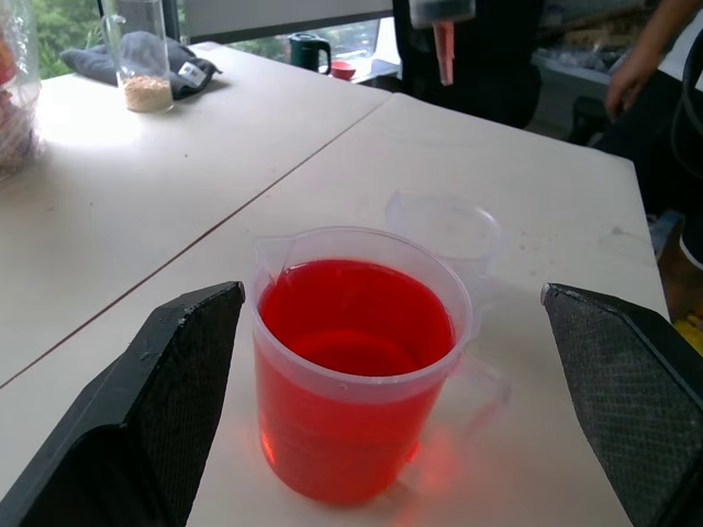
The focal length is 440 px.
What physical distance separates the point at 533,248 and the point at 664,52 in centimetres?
71.4

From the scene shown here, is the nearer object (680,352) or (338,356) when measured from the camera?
(680,352)

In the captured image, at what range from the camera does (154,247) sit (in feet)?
1.074

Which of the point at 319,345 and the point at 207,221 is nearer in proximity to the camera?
the point at 319,345

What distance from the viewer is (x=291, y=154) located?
483 mm

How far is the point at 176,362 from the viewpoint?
0.068m

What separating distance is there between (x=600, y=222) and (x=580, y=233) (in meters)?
0.044

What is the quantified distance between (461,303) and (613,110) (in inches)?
35.73

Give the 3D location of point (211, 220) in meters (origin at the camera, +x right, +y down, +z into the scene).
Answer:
(-0.120, -0.039, 0.365)

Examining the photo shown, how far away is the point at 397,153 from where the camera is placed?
0.528 m

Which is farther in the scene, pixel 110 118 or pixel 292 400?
pixel 110 118

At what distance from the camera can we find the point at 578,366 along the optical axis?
3.41 inches

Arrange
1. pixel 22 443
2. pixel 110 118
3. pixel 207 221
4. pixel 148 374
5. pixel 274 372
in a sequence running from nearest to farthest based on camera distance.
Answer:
pixel 148 374 → pixel 274 372 → pixel 22 443 → pixel 207 221 → pixel 110 118

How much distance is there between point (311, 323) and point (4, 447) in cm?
16.0

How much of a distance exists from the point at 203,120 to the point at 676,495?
1.805 ft

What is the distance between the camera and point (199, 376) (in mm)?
75

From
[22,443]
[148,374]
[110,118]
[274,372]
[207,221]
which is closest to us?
[148,374]

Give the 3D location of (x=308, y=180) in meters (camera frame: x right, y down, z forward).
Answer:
(-0.047, -0.088, 0.443)

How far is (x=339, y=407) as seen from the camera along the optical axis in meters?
0.157

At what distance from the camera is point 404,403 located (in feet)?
0.532

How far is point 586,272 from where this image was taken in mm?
385

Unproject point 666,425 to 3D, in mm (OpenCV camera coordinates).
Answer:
(46, 24, 63)

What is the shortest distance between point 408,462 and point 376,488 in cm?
2.8
